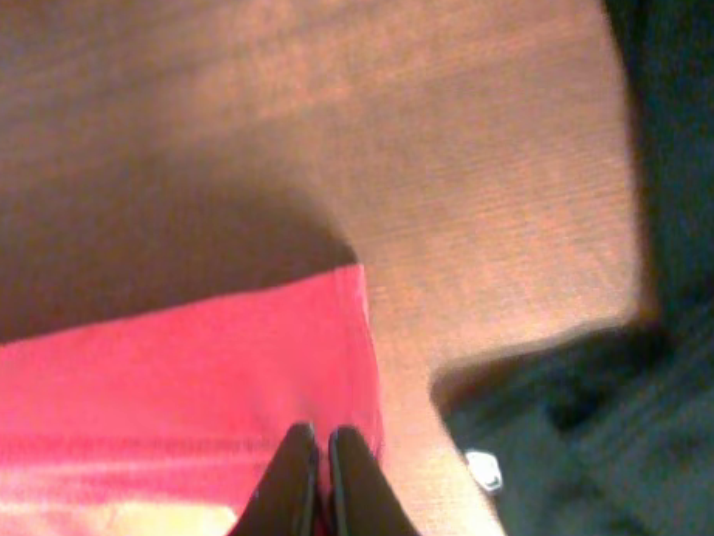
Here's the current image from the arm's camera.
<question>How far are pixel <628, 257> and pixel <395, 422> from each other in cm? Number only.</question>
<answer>14.5</answer>
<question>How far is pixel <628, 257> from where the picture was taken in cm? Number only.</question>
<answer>25.9</answer>
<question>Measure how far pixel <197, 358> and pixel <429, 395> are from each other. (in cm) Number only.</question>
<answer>12.9</answer>
